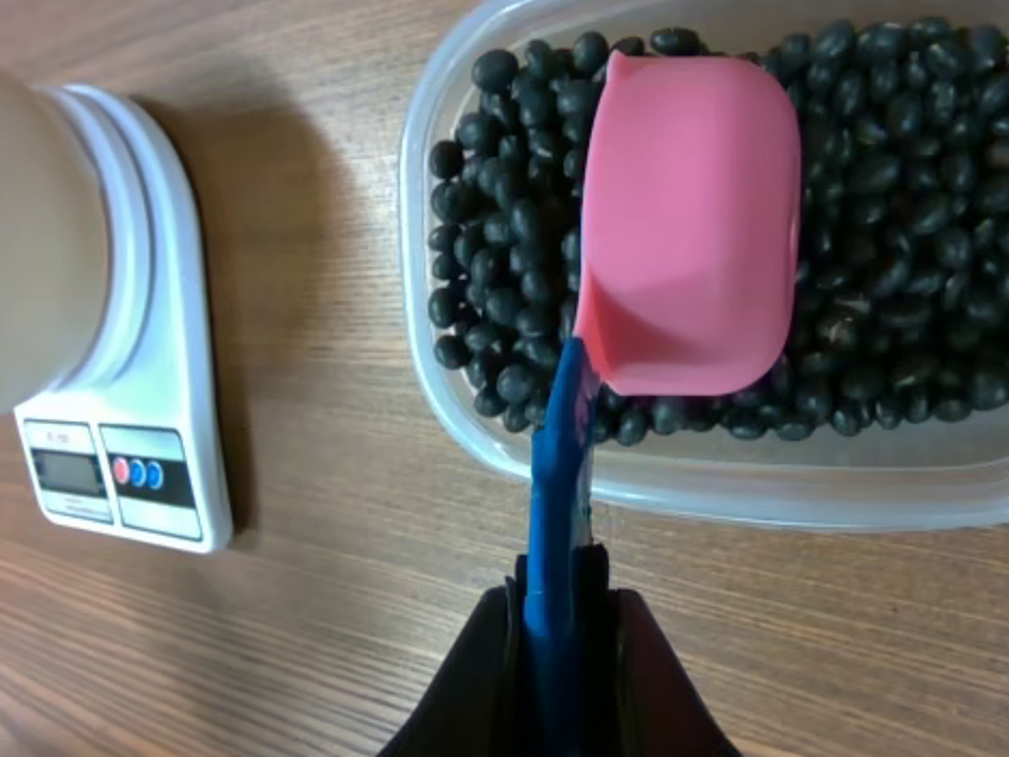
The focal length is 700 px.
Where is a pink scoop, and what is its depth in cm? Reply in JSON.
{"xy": [691, 175], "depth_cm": 12.6}
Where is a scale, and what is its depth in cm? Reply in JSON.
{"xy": [117, 426], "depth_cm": 33.4}
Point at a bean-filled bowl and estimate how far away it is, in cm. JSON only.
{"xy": [977, 467], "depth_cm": 13.1}
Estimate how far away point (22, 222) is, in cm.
24.8
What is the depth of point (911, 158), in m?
0.16
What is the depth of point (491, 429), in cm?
17.2
